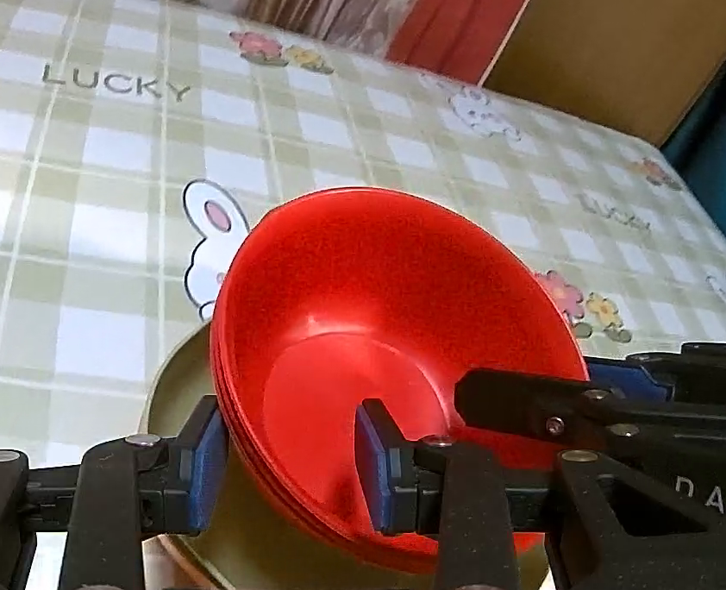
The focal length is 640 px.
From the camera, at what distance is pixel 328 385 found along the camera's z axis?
201 mm

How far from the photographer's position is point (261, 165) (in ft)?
1.19

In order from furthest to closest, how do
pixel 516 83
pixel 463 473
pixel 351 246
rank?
1. pixel 516 83
2. pixel 351 246
3. pixel 463 473

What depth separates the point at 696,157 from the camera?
75.8 centimetres

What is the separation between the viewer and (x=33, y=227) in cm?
26.2

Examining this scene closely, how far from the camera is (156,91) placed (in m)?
0.37

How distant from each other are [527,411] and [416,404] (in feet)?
0.14

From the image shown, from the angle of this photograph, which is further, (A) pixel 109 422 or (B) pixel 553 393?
(A) pixel 109 422

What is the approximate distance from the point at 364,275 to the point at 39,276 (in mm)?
142

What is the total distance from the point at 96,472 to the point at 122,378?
0.527 feet

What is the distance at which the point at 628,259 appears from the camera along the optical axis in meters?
0.50

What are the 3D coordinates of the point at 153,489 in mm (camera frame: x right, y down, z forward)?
(-33, 32, 97)

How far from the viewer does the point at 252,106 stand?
0.40m

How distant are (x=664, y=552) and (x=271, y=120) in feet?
1.23

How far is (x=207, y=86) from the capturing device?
15.53 inches

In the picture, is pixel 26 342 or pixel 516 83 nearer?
pixel 26 342

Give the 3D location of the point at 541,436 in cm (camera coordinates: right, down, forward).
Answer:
(5.2, 4.1, 18.0)

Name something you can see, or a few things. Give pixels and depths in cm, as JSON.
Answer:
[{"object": "olive-gold plate", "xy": [178, 392], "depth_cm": 19.0}]
